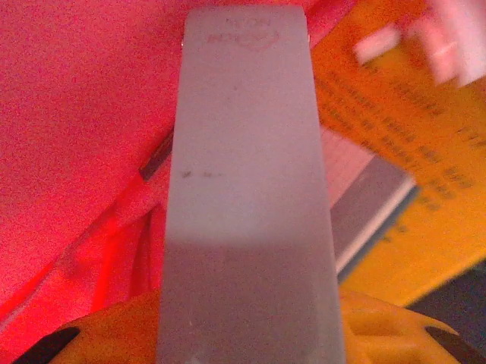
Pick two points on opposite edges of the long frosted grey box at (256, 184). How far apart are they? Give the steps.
Real size ≈ 3.4 cm
Endpoints: (170, 184), (326, 184)
Size in pixels = 326 - 170 = 156 px
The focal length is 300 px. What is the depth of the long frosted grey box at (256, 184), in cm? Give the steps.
Depth = focal length · real size / size in pixels = 300 · 3.4 / 156 = 6.5 cm
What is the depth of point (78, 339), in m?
0.06
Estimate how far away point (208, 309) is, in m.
0.06
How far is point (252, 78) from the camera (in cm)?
7.4
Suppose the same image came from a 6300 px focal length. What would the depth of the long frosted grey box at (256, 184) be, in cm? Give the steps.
Depth = focal length · real size / size in pixels = 6300 · 3.4 / 156 = 137.3 cm
